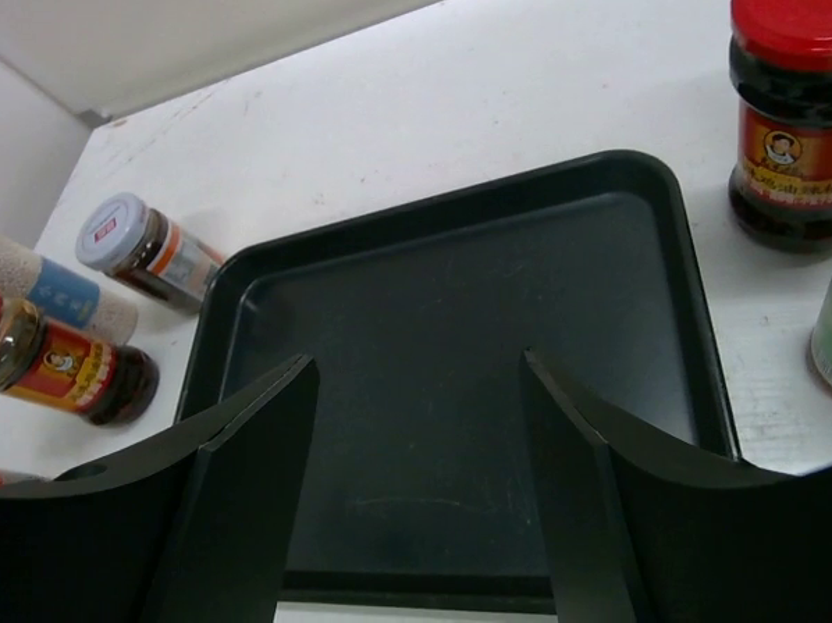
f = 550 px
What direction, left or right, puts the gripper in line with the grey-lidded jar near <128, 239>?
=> left
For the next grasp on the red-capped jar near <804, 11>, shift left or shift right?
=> right
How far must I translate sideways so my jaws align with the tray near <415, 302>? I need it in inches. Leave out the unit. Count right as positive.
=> -0.3
